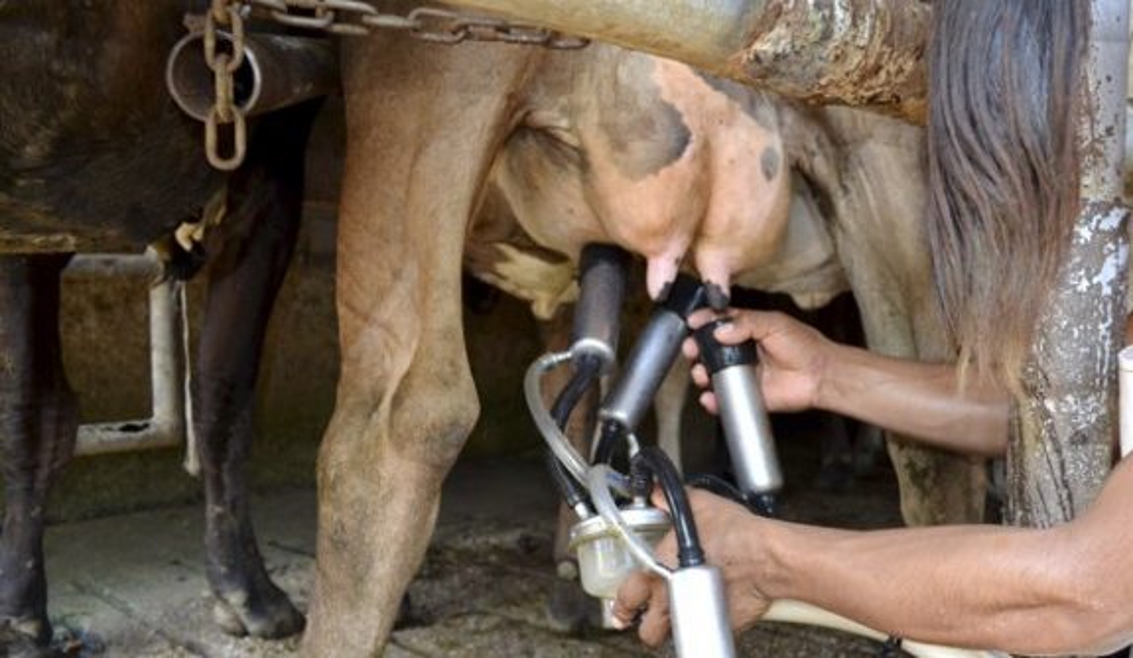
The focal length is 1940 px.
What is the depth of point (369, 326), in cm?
210.2
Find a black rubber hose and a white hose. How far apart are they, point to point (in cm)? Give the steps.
Black rubber hose: at (562, 418), depth ~ 192.0 cm
White hose: at (619, 523), depth ~ 168.6 cm
Offset across the image ~ 9.5 cm
Depth offset = 192.0 - 168.6 = 23.4 cm
Total distance = sqrt(offset across the image**2 + depth offset**2) = sqrt(9.5**2 + 23.4**2) = 25.3 cm
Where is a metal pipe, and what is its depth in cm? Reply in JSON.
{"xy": [158, 365], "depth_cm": 306.3}
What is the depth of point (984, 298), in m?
1.599
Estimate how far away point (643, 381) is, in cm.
218.2
